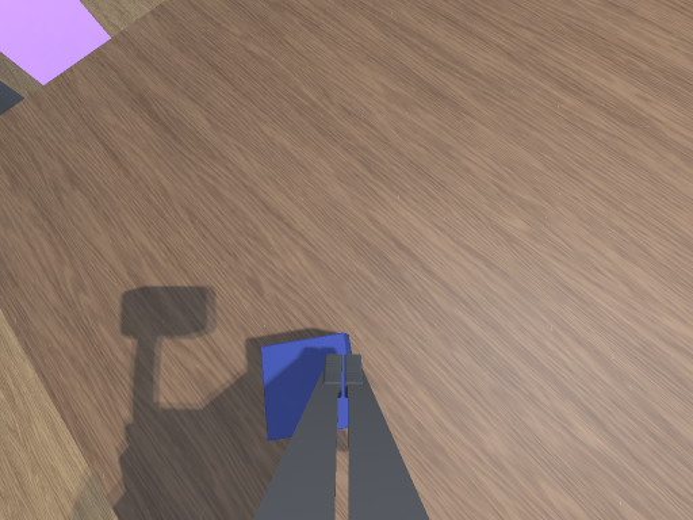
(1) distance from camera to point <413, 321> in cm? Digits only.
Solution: 22.1
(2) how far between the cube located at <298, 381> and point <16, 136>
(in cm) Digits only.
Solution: 39.2
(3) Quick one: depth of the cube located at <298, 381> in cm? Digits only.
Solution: 16.8
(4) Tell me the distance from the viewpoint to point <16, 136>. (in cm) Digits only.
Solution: 30.1
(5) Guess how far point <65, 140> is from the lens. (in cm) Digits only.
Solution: 29.4
